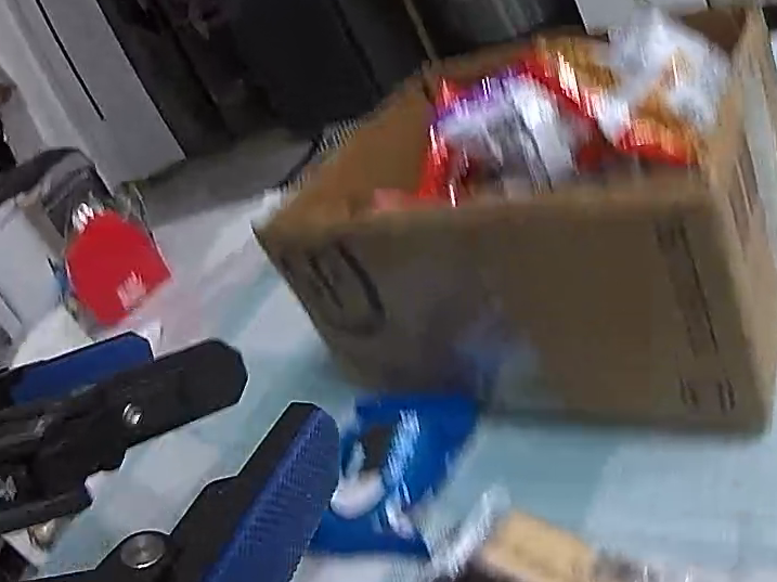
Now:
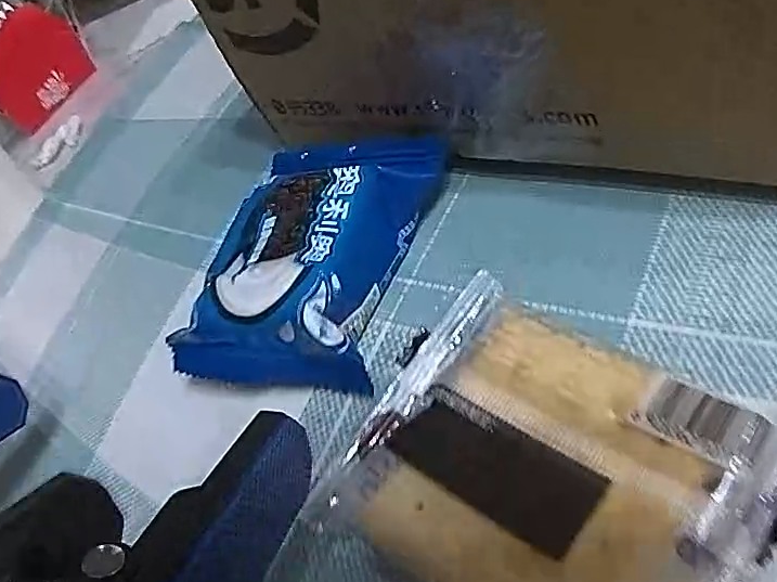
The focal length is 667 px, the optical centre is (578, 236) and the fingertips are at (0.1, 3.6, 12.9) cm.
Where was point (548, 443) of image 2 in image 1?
out of view
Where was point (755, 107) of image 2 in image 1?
[657, 382]
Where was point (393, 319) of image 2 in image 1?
[443, 516]
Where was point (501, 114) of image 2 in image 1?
[507, 381]
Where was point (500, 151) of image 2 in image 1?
[509, 401]
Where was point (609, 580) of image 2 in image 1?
out of view
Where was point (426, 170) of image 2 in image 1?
[461, 414]
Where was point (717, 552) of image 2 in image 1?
out of view
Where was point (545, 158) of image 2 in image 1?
[538, 407]
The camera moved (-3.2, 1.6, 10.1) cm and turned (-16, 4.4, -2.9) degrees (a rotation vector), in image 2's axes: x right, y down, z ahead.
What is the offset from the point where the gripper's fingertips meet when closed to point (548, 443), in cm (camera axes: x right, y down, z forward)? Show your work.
Same point in image 1: out of view, so can't triangulate
Depth: about 12.8 cm
Right of the camera = (x - centre x) * depth / focal length = (548 - 578) * 12.8 / 667 = -0.6 cm
Down from the camera = (y - centre y) * depth / focal length = (443 - 236) * 12.8 / 667 = 4.0 cm
Offset = (right, down, depth) - fingertips = (-0.6, 4.0, 12.8) - (0.1, 3.6, 12.9) = (-0.7, 0.4, -0.1) cm
Between the fingers? yes
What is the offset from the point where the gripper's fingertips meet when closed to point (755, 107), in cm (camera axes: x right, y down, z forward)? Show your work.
Same point in image 1: (657, 382)
Lens distortion: small
Corrected for the turn = (657, 382) rotated by (16, -4.4, 2.9) degrees = (601, 196)
Disparity in x = 601 - 755 = -154 px
Pixels from centre = 601 - 578 = 23 px
Depth = (focal length * move right - pixels from centre * move ahead) / disparity = (667 * (-3.2) - 23 * 10.1) / (-154) = (-2134.4 - 232.3) / (-154) = -2366.7 / (-154) = 15.4 cm
Right of the camera: about 4.2 cm
Down from the camera: about -3.1 cm
Offset = (right, down, depth) - fingertips = (4.2, -3.1, 15.4) - (0.1, 3.6, 12.9) = (4.1, -6.7, 2.5) cm
Between the fingers? no
